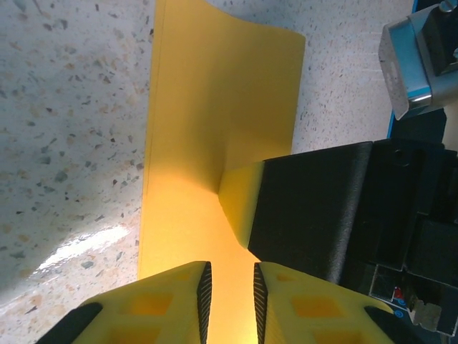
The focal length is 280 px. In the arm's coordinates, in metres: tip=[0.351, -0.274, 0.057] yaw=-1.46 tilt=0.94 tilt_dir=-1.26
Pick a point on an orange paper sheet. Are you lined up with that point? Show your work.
Orange paper sheet: pixel (226, 72)
Spot straight below the gripper: (146, 231)
Offset right in the image: about 0.053 m
Offset up in the image: about 0.066 m
Image right, in the arm's axes = (cos(yaw), sin(yaw)) = (cos(-1.46), sin(-1.46)) = (0.111, -0.994)
Image up, in the arm's axes = (-sin(yaw), cos(yaw)) = (0.994, 0.111)
Move = offset right * image right + offset up * image up = 0.053 * (0.111, -0.994) + 0.066 * (0.994, 0.111) = (0.071, -0.045) m
Target = tip + move = (0.351, -0.274) + (0.071, -0.045) = (0.422, -0.319) m
Length of the move = sqrt(0.071^2 + (-0.045)^2) = 0.084 m
Lined up (within 0.02 m)? 0.084 >= 0.02, so no
